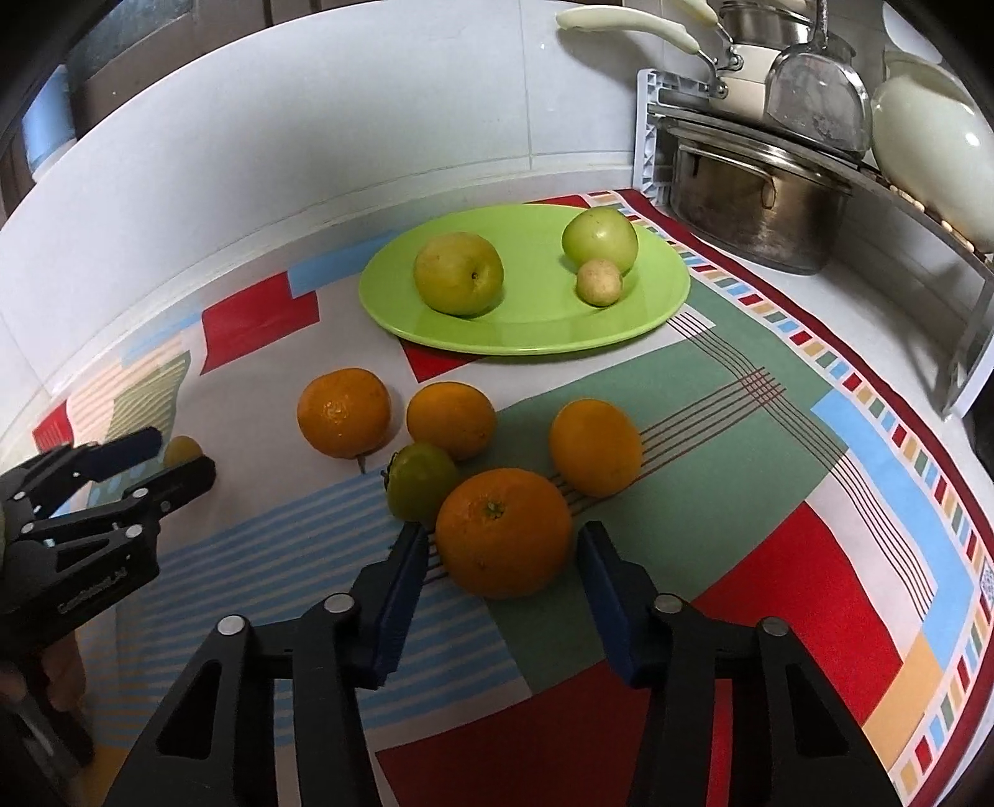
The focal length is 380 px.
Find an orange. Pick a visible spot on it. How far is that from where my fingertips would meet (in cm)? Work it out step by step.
Where the fingertips would meet: at (505, 532), depth ≈ 12.9 cm
Orange: at (505, 525), depth ≈ 10.2 cm
Ahead = object depth - fingertip depth = 10.2 - 12.9 = -2.7 cm
Right of the fingertips ≈ 0.0 cm
Down from the fingertips ≈ -1.0 cm
Distance = √(ahead² + right² + down²) = √((-2.7)² + 0.0² + (-1.0)²) = 2.9 cm
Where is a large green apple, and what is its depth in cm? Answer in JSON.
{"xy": [457, 270], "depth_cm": 18.6}
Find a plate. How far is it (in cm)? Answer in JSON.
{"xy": [540, 315], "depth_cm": 21.3}
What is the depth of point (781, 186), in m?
0.205
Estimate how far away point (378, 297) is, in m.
0.219
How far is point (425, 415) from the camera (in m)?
0.140
